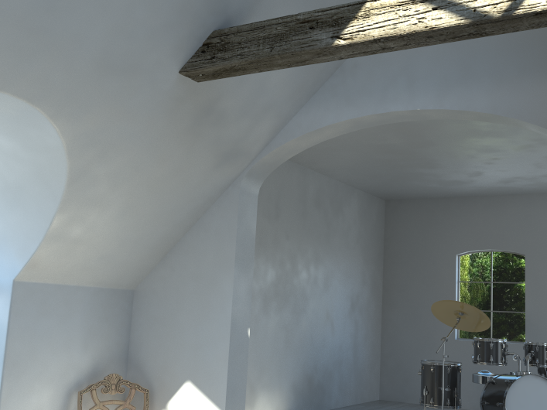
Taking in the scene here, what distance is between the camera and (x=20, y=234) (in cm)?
483

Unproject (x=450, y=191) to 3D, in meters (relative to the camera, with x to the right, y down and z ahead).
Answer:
(2.44, -0.19, 9.34)

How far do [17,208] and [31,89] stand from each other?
1298 mm

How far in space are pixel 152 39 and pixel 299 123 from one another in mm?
1581

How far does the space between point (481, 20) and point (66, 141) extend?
2461mm

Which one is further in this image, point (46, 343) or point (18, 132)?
point (46, 343)

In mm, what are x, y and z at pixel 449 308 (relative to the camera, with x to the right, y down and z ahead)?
(1809, 1064, 6980)

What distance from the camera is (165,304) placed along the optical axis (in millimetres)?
5622

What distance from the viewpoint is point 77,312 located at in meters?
5.32

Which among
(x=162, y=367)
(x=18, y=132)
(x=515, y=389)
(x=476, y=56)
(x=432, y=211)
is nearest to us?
(x=18, y=132)

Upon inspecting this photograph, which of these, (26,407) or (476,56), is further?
(26,407)

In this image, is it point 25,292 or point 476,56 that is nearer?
point 476,56

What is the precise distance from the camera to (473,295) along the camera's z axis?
9502 millimetres

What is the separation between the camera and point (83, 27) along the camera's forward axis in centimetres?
363

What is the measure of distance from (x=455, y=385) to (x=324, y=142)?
2.91m

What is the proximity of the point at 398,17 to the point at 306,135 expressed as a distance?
6.00 ft

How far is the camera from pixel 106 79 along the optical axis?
13.0 ft

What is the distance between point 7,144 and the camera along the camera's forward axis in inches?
172

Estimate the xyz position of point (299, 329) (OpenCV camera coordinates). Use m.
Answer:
(0.31, 1.47, 8.09)

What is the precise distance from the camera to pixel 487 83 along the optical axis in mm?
4457

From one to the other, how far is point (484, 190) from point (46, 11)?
22.9 feet

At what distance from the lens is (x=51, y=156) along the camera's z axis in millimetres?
4314

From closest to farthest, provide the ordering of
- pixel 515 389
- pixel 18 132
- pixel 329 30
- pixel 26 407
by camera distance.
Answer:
pixel 329 30, pixel 18 132, pixel 26 407, pixel 515 389
